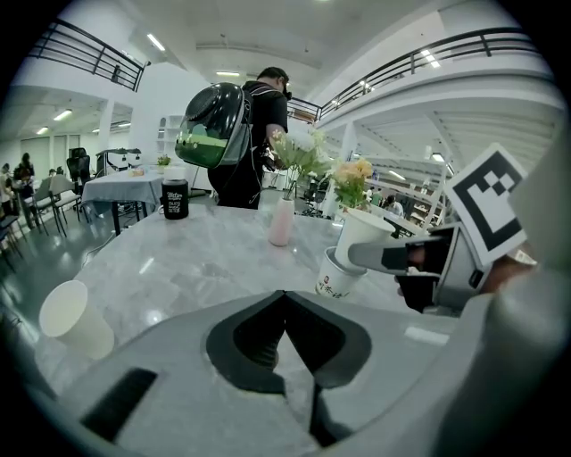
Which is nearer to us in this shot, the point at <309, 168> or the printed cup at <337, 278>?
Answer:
printed cup at <337, 278>
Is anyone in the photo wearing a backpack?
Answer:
Yes, one person is.
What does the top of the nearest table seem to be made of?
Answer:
It looks like marble or a marble-patterned material.
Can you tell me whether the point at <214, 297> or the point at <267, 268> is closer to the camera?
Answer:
point at <214, 297>
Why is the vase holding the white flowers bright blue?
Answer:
The vase isn't blue; it's pale pink.
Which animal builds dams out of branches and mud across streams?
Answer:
Beavers build dams out of branches and mud.
